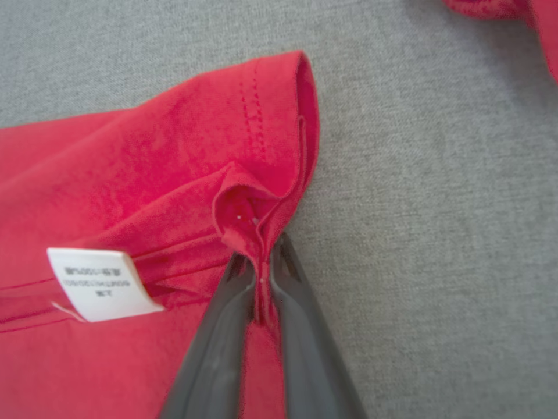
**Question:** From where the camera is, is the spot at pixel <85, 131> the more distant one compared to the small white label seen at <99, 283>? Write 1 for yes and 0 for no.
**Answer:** 1

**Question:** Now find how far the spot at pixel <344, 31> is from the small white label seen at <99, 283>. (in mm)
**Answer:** Around 124 mm.

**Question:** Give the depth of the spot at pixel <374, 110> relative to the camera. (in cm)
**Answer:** That's 10.2 cm.

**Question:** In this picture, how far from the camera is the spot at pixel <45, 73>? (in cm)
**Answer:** Somewhere near 13.5 cm.

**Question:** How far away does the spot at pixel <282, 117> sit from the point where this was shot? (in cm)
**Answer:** I'd estimate 8.7 cm.

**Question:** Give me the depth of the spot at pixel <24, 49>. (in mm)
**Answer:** It's about 144 mm away.

